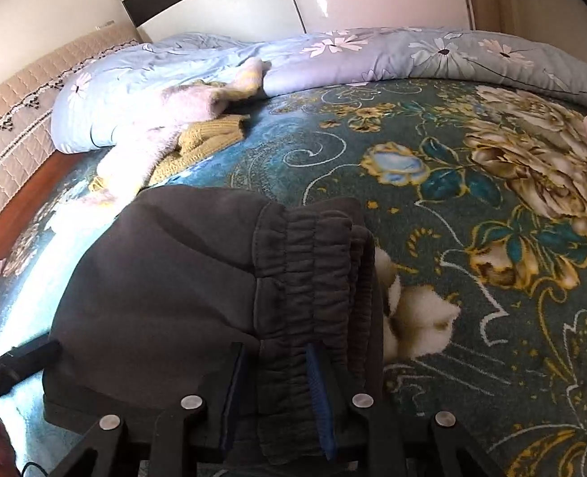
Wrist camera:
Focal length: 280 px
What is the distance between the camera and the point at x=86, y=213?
38.8 cm.

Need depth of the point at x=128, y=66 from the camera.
67.8 cm.

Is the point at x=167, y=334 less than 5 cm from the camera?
No.

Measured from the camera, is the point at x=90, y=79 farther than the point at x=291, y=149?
Yes.

